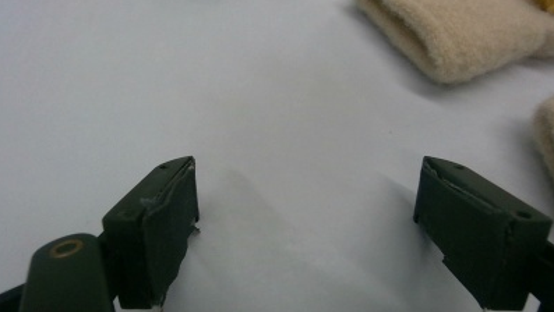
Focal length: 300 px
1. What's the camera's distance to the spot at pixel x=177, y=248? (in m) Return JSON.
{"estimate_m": 0.077}
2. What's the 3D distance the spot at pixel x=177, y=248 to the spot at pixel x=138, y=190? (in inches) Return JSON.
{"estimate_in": 0.7}
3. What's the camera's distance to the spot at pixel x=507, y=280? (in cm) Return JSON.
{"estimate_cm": 6.0}
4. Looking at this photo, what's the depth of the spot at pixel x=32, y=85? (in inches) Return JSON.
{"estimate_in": 5.3}
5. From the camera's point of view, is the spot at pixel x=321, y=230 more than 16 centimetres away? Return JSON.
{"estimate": false}
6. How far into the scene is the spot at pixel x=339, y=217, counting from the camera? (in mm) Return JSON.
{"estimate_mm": 103}
